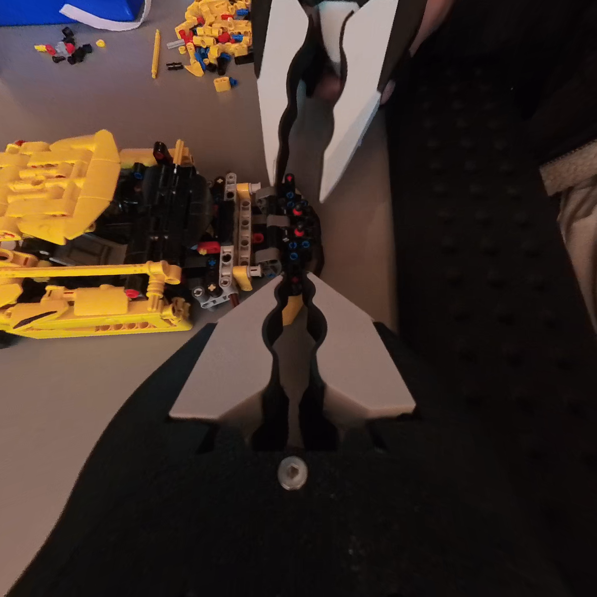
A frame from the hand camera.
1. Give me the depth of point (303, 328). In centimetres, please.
16.2 centimetres.
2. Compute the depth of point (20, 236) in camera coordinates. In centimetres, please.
11.4 centimetres.
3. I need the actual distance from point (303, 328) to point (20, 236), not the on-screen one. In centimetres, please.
14.6 centimetres.
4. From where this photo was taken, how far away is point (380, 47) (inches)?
5.2 inches.
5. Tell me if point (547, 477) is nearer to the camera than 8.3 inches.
Yes.
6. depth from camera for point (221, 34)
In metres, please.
0.277 metres.
